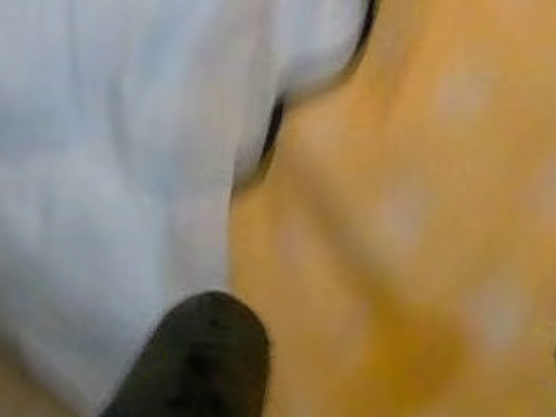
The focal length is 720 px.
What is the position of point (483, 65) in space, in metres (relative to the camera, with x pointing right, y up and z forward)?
(0.041, 0.028, 0.143)

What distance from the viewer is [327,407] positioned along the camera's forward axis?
15.4 centimetres

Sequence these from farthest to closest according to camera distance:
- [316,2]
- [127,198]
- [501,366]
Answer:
[127,198] > [316,2] > [501,366]

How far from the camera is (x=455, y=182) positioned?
14.2 cm

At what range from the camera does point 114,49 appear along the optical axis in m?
0.234

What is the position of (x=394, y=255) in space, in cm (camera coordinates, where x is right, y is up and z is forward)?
(2.4, -1.0, 14.5)

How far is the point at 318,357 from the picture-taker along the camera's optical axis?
155 millimetres

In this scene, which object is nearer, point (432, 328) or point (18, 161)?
point (432, 328)

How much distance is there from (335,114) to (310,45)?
0.081 ft

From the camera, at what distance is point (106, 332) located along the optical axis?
23.9 centimetres

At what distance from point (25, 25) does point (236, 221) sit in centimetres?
11.6

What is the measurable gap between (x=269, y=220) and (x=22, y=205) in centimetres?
11.3

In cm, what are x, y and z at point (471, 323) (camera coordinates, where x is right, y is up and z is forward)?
(3.9, -2.3, 14.0)

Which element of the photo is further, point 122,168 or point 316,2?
point 122,168

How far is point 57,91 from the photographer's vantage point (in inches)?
9.37

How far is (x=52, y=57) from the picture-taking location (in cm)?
24.0

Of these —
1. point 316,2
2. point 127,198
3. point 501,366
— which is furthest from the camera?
point 127,198

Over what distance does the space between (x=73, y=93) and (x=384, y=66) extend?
0.390 feet

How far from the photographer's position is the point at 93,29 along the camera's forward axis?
23.7 centimetres

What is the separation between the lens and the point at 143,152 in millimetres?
226

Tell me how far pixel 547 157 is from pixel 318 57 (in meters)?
0.057

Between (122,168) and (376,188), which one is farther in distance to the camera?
(122,168)

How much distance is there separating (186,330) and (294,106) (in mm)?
82
